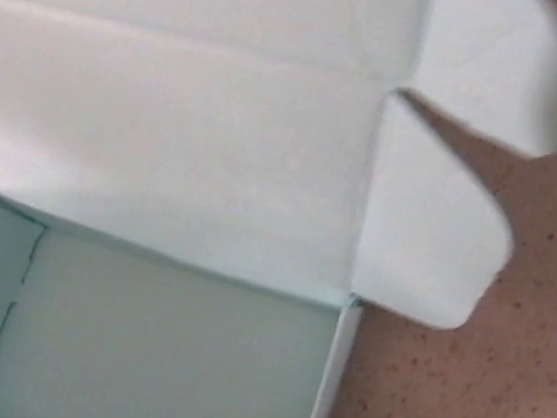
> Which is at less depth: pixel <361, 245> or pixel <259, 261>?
Pixel <361, 245>
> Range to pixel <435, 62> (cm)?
Approximately 11.0 cm
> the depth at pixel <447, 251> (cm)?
Approximately 15.0 cm
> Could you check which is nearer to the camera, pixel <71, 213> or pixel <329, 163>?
Pixel <329, 163>
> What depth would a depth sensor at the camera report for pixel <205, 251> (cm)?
Approximately 21.8 cm
